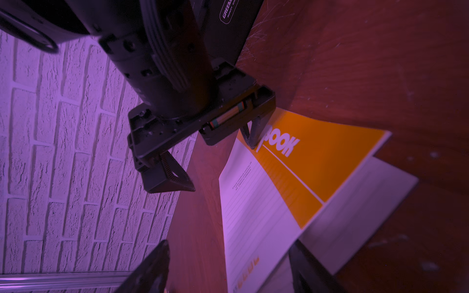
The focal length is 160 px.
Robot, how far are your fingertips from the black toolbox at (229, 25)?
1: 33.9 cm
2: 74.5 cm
1

